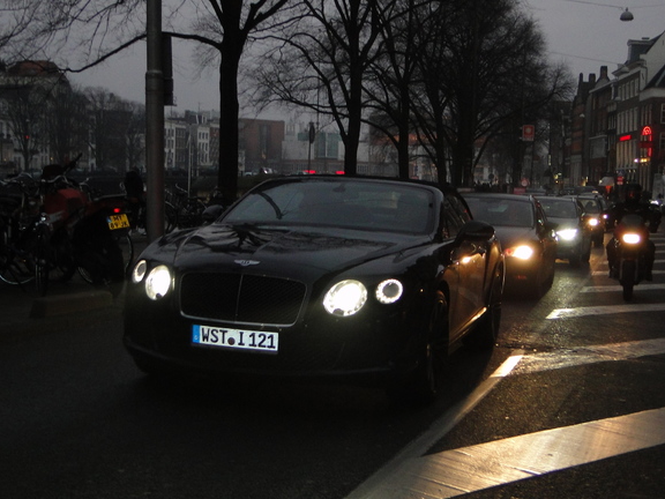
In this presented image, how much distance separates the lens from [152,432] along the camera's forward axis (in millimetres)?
5630

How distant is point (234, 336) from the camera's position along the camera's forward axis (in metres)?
5.93

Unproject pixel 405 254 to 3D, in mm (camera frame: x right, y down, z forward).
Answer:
(429, 30, 6505)

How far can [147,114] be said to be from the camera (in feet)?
40.3

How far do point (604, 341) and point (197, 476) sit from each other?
5.97 m

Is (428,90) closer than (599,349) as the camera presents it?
No

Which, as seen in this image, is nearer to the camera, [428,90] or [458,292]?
[458,292]

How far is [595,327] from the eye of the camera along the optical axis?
36.2ft

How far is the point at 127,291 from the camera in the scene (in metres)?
6.49

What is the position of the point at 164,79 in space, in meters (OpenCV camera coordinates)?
(-1.86, -1.89, 12.32)

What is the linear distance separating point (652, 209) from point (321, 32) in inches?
883

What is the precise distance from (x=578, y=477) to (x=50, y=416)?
2.81 metres

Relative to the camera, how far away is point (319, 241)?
6644mm

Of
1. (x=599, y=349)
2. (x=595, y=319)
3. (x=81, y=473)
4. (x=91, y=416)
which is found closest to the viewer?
(x=81, y=473)

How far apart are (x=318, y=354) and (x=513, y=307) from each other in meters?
7.51

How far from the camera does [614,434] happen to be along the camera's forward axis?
5.90 metres

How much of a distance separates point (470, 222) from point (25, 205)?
274 inches

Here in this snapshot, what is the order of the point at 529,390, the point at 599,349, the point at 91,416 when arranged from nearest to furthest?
the point at 91,416 → the point at 529,390 → the point at 599,349

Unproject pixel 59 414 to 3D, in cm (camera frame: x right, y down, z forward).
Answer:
(-149, 90, 605)

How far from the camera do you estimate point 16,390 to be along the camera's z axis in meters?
6.72

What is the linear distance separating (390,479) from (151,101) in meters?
8.14

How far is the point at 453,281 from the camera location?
7159mm

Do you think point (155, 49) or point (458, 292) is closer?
point (458, 292)
